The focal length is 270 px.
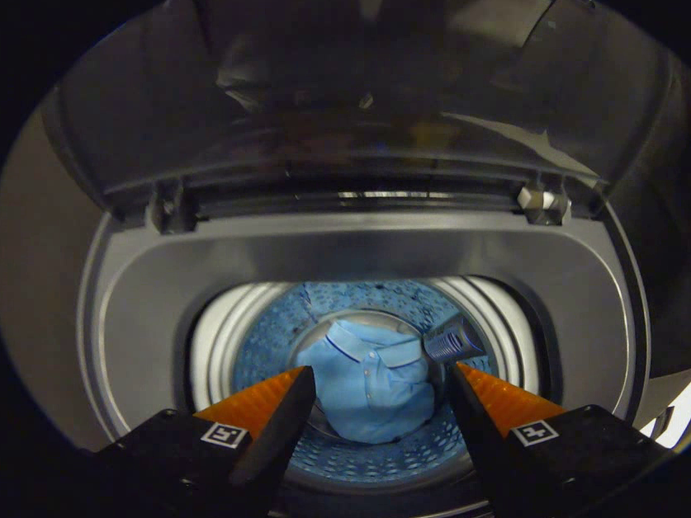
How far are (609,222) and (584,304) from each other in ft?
0.234

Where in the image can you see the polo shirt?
(369, 388)

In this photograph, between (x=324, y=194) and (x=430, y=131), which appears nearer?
(x=430, y=131)

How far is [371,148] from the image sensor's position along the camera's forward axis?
0.409 ft

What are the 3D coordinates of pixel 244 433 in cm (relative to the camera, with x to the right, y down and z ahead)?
(-3.9, 7.1, 7.3)

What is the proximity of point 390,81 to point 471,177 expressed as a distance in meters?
0.079

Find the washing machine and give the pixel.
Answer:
(360, 244)

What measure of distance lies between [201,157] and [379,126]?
96mm

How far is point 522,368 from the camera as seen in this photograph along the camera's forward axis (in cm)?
16.5

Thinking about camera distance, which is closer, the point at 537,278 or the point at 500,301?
the point at 537,278

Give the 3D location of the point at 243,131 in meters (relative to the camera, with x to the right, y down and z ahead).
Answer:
(-0.052, -0.071, 0.112)

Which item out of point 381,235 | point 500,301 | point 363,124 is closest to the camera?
point 363,124

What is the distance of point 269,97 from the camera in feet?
0.318

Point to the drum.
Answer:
(378, 454)

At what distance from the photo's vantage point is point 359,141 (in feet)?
0.396

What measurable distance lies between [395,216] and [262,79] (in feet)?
0.353

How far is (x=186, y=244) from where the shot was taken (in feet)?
0.503

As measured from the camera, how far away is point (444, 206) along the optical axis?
14.6 cm

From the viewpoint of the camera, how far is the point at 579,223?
130 mm

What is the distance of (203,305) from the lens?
0.204 metres
